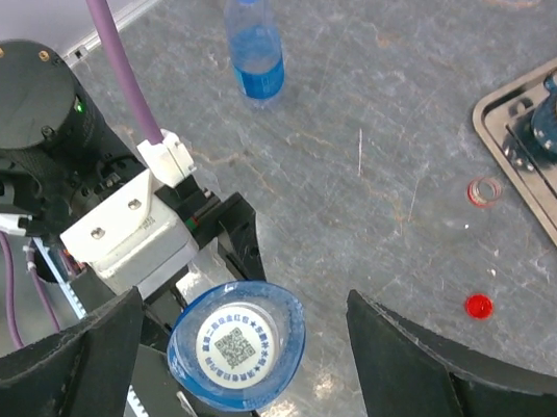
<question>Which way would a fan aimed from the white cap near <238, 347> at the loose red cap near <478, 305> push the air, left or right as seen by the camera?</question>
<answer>right</answer>
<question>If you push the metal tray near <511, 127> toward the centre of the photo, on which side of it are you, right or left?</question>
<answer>right</answer>
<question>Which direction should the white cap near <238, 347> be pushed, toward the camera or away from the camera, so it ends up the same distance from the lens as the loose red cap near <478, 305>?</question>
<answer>away from the camera</answer>
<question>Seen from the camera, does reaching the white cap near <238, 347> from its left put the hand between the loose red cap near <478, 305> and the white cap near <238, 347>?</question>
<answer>no</answer>
